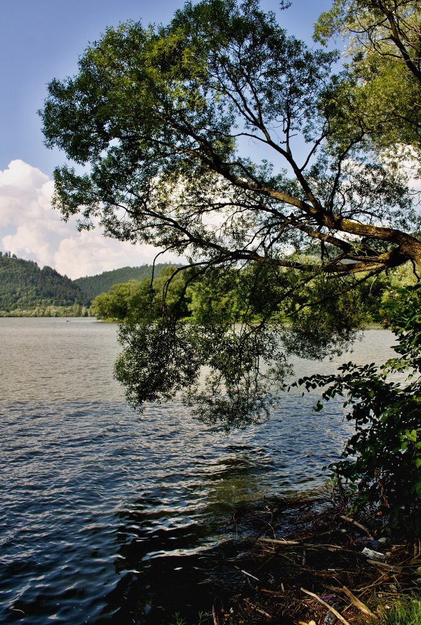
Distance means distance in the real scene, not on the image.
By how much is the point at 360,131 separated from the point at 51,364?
3537 centimetres

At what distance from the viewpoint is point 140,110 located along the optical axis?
9.77 m

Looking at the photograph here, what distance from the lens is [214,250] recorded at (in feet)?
39.1

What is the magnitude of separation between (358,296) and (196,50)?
7.58m

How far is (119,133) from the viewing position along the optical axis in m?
10.6

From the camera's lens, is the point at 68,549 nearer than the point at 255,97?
Yes

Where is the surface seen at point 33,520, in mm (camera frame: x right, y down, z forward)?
(-4300, 5066, 10109)

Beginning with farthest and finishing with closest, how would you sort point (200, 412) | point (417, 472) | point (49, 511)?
point (200, 412) → point (49, 511) → point (417, 472)

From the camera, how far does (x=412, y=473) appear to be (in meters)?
5.84

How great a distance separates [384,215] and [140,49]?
8078 mm

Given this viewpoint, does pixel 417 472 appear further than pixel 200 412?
No

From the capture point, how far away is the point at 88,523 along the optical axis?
32.2ft

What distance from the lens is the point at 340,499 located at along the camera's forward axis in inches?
376

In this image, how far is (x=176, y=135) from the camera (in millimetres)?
11117

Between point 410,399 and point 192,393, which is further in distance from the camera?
point 192,393

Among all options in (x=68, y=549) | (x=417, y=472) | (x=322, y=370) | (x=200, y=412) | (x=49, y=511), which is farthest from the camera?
(x=322, y=370)

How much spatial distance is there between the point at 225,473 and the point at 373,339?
158 feet

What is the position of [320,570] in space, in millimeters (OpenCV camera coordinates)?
(1767, 4156, 6668)

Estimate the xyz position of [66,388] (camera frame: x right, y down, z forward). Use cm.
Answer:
(-963, 510, 2784)

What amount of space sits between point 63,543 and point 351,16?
14.1 metres

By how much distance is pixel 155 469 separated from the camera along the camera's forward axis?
43.4 feet

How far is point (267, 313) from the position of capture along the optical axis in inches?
430

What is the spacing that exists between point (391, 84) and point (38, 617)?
1412 cm
